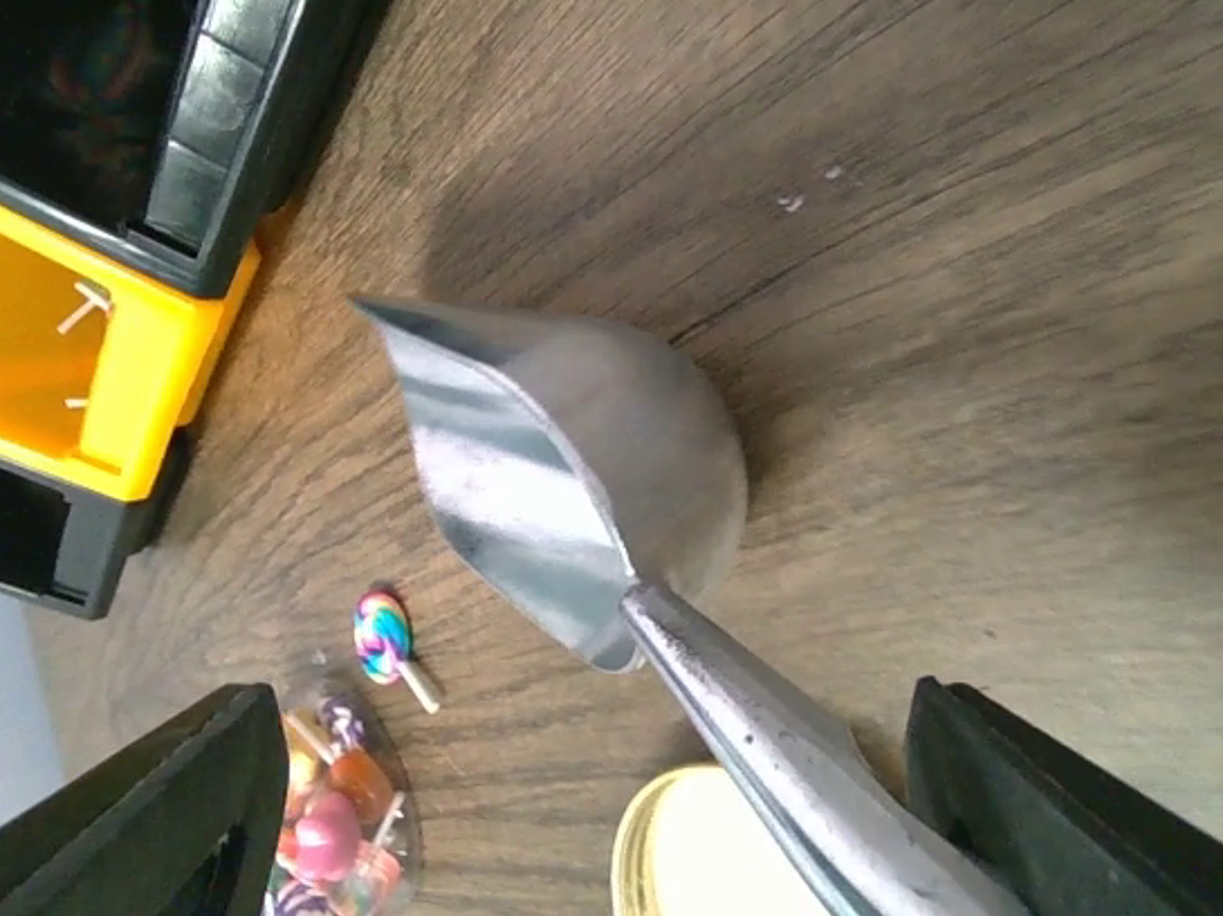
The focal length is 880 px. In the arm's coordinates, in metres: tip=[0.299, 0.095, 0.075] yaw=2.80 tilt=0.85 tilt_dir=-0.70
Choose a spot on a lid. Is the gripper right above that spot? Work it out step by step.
Lid: at (705, 883)
Going straight down, the gripper lands at: (891, 592)
Offset right in the picture ~ -0.036 m
Offset up in the picture ~ -0.073 m
Picture right, in the arm's axes = (cos(yaw), sin(yaw)) = (cos(2.80), sin(2.80)) = (-0.942, 0.335)
Picture up, in the arm's axes = (-sin(yaw), cos(yaw)) = (-0.335, -0.942)
Move = offset right * picture right + offset up * picture up = -0.036 * (-0.942, 0.335) + (-0.073) * (-0.335, -0.942) = (0.058, 0.057) m
Target = tip + move = (0.299, 0.095) + (0.058, 0.057) = (0.357, 0.152) m
Length of the move = sqrt(0.058**2 + 0.057**2) = 0.081 m
Lined up (within 0.02 m)? 0.081 >= 0.02, so no
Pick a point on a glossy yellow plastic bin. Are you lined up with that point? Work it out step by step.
Glossy yellow plastic bin: at (93, 434)
Going straight down, the gripper lands at: (891, 592)
Offset right in the picture ~ -0.275 m
Offset up in the picture ~ -0.008 m, after correcting for the viewing angle (in raw pixels, the point is above the landing spot)
Picture right, in the arm's axes = (cos(yaw), sin(yaw)) = (cos(2.80), sin(2.80)) = (-0.942, 0.335)
Picture up, in the arm's axes = (-sin(yaw), cos(yaw)) = (-0.335, -0.942)
Move = offset right * picture right + offset up * picture up = -0.275 * (-0.942, 0.335) + (-0.008) * (-0.335, -0.942) = (0.262, -0.085) m
Target = tip + move = (0.299, 0.095) + (0.262, -0.085) = (0.561, 0.010) m
Length of the move = sqrt(0.262**2 + (-0.085)**2) = 0.275 m
Lined up (within 0.02 m)? 0.275 >= 0.02, so no
